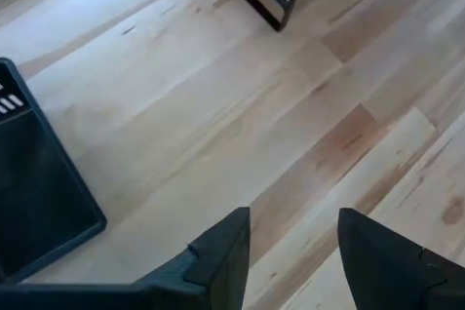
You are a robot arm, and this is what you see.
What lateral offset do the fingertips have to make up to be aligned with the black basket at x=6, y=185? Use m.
left 0.239 m

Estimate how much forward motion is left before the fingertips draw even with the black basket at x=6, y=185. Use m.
about 0.151 m

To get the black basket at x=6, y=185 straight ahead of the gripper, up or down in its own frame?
down

